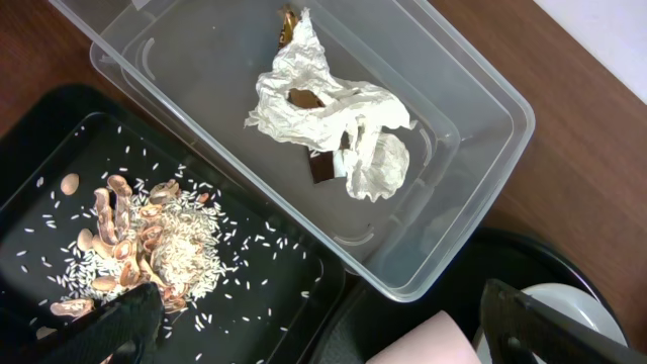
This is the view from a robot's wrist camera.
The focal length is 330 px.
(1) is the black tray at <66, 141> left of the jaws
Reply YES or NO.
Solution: YES
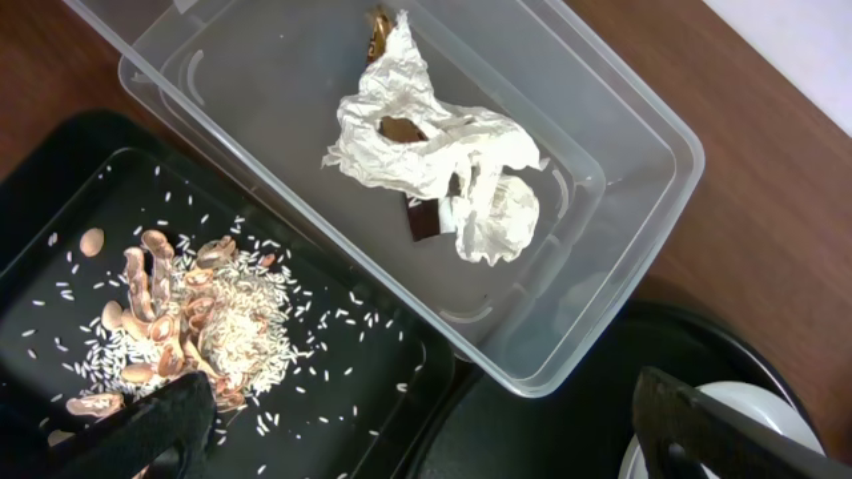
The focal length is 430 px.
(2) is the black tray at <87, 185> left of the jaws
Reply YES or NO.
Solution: YES
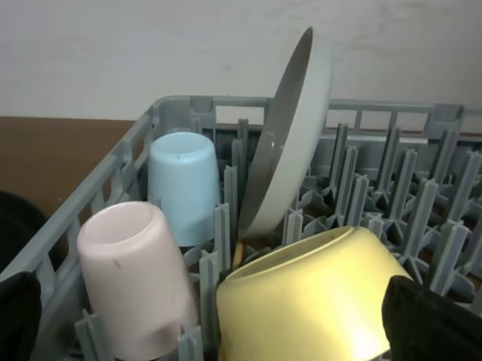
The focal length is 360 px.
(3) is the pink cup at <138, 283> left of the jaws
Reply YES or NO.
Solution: YES
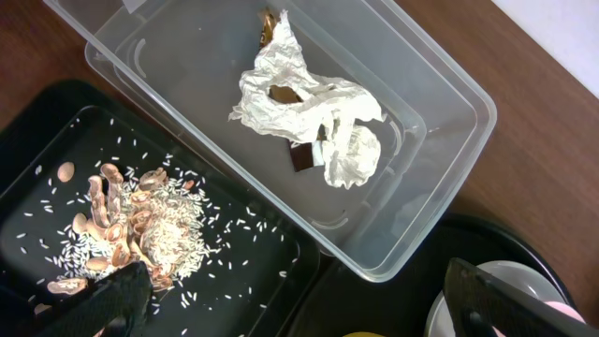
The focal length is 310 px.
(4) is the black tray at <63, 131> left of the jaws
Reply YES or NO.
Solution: YES
